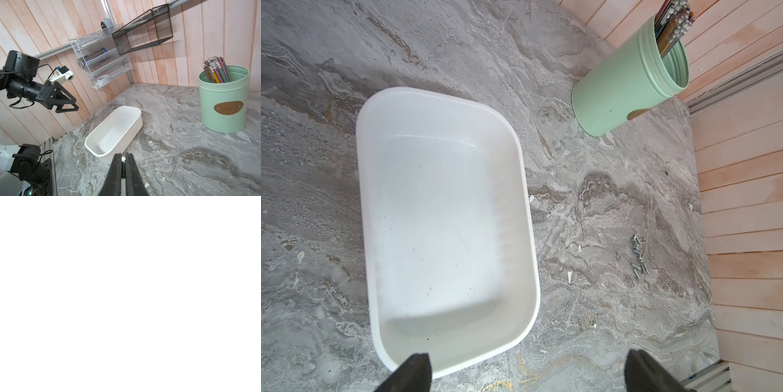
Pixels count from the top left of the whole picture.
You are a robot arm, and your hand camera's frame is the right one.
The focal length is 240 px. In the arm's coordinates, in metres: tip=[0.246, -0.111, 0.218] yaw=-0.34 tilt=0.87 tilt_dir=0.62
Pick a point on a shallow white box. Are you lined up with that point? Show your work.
Shallow white box: at (521, 190)
Spot straight below the gripper: (422, 308)
Gap right in the image ≈ 0.086 m
Gap up in the image ≈ 0.122 m
Image right, in the arm's axes = (cos(yaw), sin(yaw)) = (cos(-0.34), sin(-0.34)) = (0.943, -0.333)
Image up, in the arm's axes = (-sin(yaw), cos(yaw)) = (0.333, 0.943)
Move = gap right · image right + gap up · image up = 0.086 · (0.943, -0.333) + 0.122 · (0.333, 0.943) = (0.122, 0.086) m
Target = tip + move = (0.246, -0.111) + (0.122, 0.086) = (0.368, -0.025) m
Length of the move = √(0.122² + 0.086²) = 0.149 m
Lined up (within 0.02 m)? 0.149 ≥ 0.02, so no
